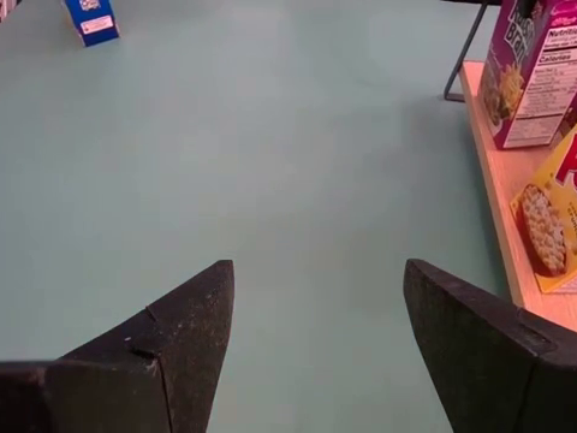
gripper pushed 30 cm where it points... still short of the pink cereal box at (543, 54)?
No
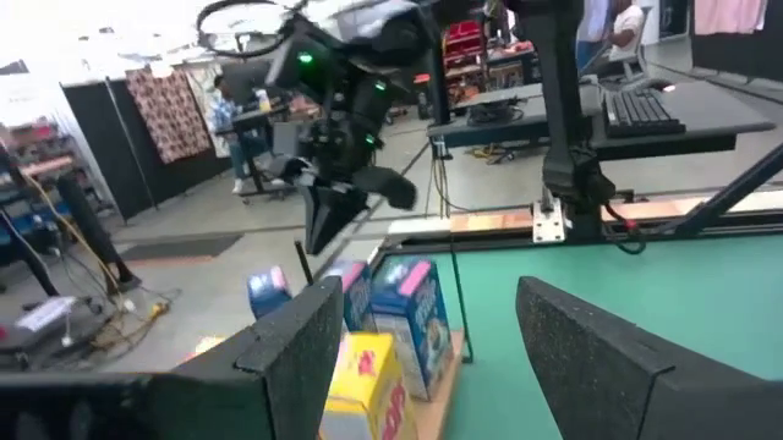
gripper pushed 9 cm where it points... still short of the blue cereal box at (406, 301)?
Yes
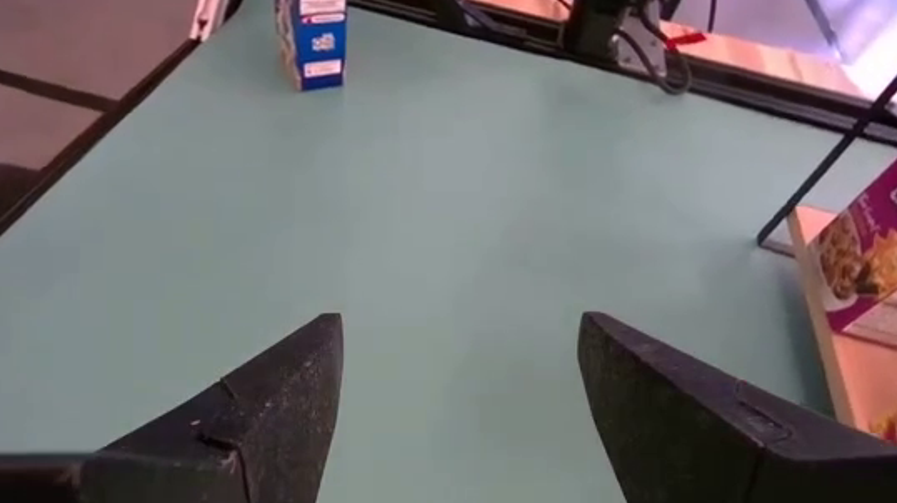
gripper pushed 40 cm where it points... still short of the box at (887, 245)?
No
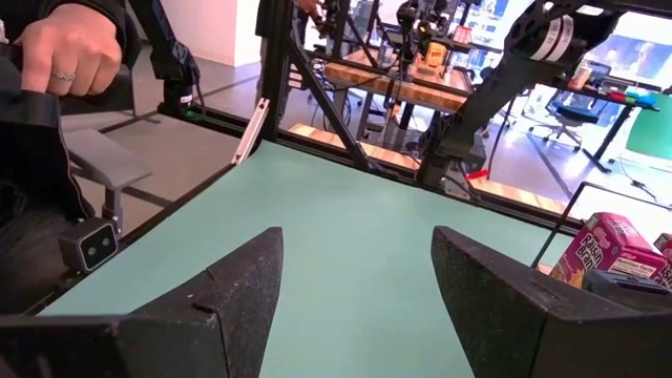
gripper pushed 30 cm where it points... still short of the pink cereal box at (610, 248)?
No
